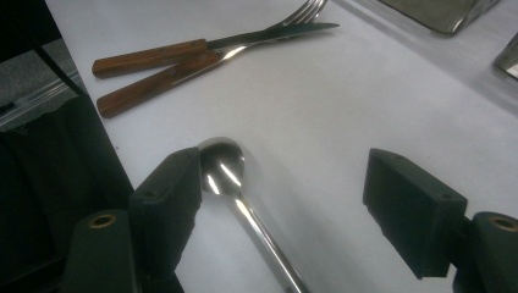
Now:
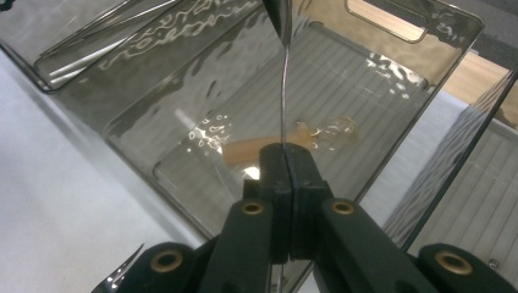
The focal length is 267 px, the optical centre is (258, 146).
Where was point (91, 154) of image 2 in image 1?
out of view
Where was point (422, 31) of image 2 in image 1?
out of view
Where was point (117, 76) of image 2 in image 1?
out of view
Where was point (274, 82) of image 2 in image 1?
out of view
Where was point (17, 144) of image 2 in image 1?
out of view
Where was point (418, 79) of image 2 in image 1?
out of view
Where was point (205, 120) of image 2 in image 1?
out of view
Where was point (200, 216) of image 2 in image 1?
out of view
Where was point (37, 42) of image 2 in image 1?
out of view
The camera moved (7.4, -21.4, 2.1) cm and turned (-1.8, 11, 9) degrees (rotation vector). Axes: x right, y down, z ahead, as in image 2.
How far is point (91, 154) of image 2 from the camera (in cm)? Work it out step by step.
Match in image 1: out of view, so can't triangulate
Estimated depth ≈ 25.0 cm
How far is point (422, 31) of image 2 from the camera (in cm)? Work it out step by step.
Match in image 1: out of view, so can't triangulate
Estimated depth ≈ 24.4 cm
